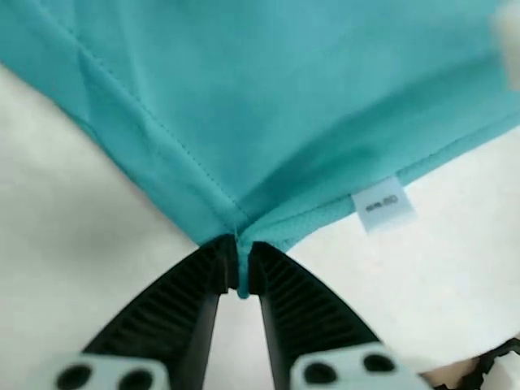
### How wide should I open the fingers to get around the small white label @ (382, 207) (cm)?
Approximately 1.9 cm.

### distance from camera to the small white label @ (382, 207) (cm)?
Approximately 13.5 cm.

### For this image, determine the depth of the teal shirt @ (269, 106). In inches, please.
Approximately 4.5 in.

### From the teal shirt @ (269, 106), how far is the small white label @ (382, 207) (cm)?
Approximately 5.7 cm.

